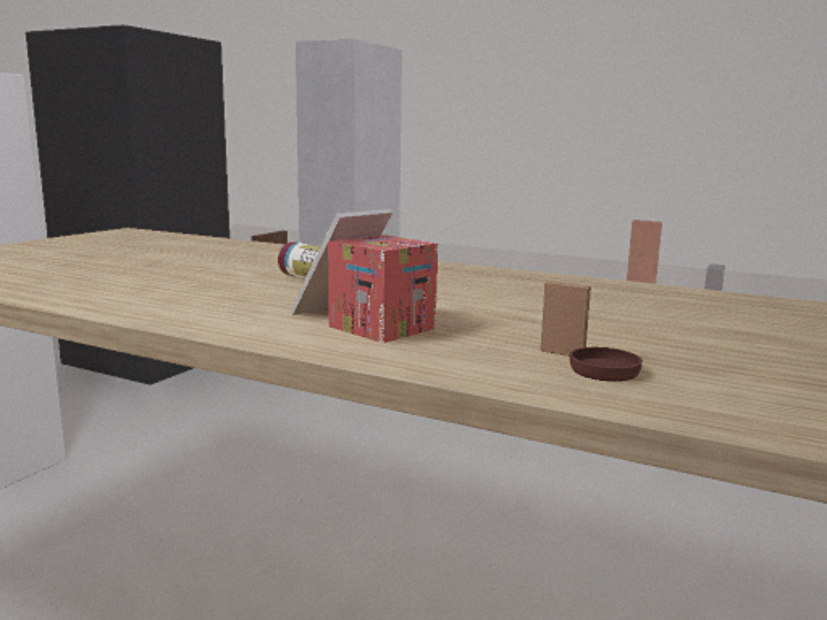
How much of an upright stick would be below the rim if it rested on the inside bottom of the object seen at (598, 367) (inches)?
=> around 0.4 inches
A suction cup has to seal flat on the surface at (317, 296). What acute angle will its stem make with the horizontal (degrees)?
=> around 35°
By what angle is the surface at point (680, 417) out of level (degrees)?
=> around 0°
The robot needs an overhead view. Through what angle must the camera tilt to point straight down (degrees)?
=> around 76°
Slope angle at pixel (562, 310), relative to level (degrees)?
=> around 90°
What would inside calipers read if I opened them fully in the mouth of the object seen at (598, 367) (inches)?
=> around 2.1 inches
